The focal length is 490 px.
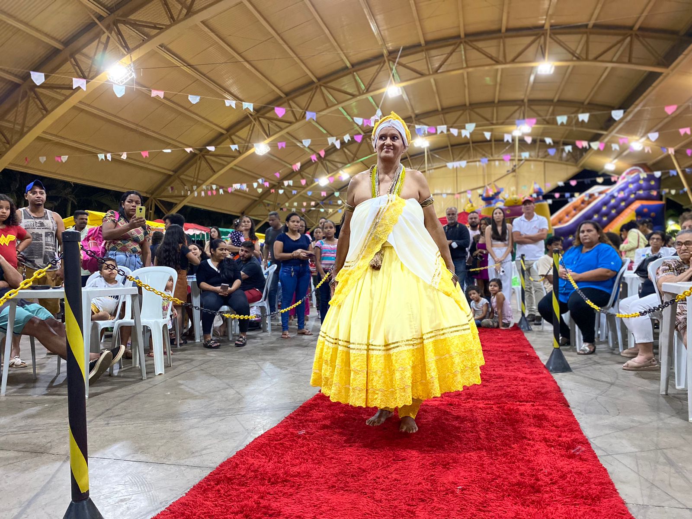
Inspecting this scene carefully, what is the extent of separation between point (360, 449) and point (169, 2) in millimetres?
9331

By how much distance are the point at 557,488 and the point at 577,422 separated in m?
0.89

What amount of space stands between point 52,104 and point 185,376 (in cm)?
937

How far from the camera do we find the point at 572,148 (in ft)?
71.1

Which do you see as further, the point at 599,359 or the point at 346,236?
the point at 599,359

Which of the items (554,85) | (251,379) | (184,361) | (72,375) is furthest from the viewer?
(554,85)

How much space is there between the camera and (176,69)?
428 inches

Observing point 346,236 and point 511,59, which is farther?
point 511,59

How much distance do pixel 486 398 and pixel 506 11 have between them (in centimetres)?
1057

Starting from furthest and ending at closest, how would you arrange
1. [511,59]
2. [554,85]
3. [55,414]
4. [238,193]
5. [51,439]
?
[238,193], [554,85], [511,59], [55,414], [51,439]

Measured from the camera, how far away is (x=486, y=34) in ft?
40.0

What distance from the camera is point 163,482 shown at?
2023mm

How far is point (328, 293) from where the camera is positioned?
613cm

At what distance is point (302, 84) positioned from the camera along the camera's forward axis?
544 inches

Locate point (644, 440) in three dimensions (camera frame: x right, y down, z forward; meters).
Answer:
(1.46, 0.88, 2.40)

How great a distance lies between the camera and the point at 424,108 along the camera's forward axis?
17078 mm

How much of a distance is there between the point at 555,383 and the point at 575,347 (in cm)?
178

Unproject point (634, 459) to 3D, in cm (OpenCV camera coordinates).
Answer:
(127, 88, 217)

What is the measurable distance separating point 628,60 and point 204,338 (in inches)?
472

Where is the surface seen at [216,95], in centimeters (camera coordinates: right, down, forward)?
(-332, -420, 1257)

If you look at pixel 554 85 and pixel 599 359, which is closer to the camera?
pixel 599 359

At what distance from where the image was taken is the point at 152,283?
14.3 feet

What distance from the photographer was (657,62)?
38.9ft
